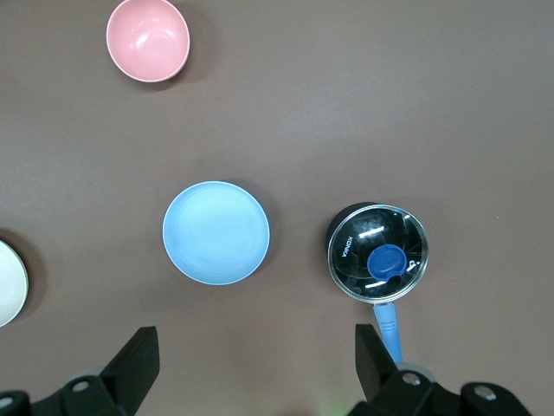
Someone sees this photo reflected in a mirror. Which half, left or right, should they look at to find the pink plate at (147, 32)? Right
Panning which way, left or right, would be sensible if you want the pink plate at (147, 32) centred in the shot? Left
